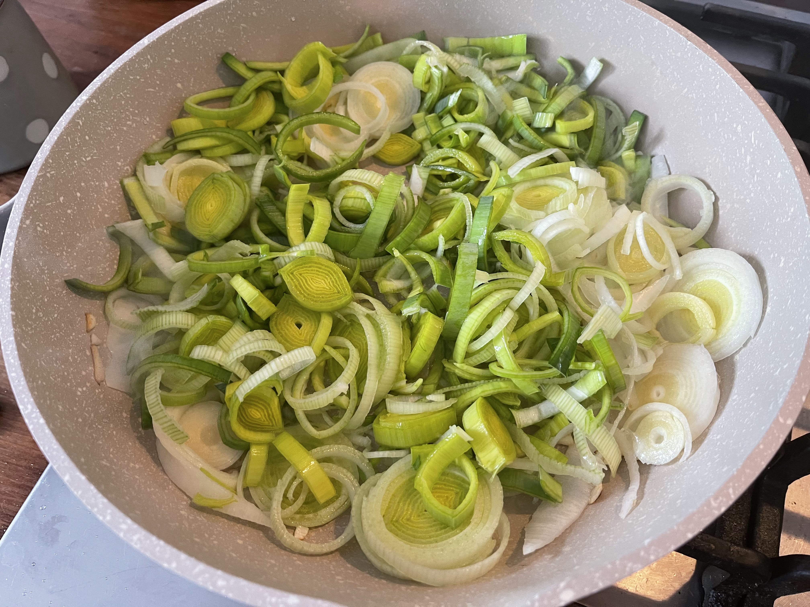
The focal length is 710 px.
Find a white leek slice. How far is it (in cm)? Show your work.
Pixel: (724, 295)
Endpoints: (706, 248), (742, 345)
Apparent span = √((742 - 706)² + (345 - 248)²) = 103 px
Physical span ≈ 3.5 cm
Depth = focal length × physical span / apparent span = 710 × 3.5 / 103 = 24.1 cm
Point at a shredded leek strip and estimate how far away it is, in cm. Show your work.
Pixel: (118, 269)
Endpoints: (91, 290), (130, 241)
Apparent span = √((130 - 91)² + (290 - 241)²) = 63 px
Physical span ≈ 2.2 cm
Depth = focal length × physical span / apparent span = 710 × 2.2 / 63 = 24.8 cm
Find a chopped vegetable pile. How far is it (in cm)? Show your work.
Pixel: (415, 299)
Endpoints: (70, 285), (761, 314)
Apparent span = √((761 - 70)² + (314 - 285)²) = 692 px
Physical span ≈ 23.7 cm
Depth = focal length × physical span / apparent span = 710 × 23.7 / 692 = 24.3 cm
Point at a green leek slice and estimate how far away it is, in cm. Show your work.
Pixel: (461, 290)
Endpoints: (457, 361), (470, 242)
Apparent span = √((470 - 457)² + (361 - 242)²) = 120 px
Physical span ≈ 4.0 cm
Depth = focal length × physical span / apparent span = 710 × 4.0 / 120 = 23.7 cm
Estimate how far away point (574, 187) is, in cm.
25.8
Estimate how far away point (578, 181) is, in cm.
25.7
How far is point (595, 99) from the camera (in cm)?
28.2
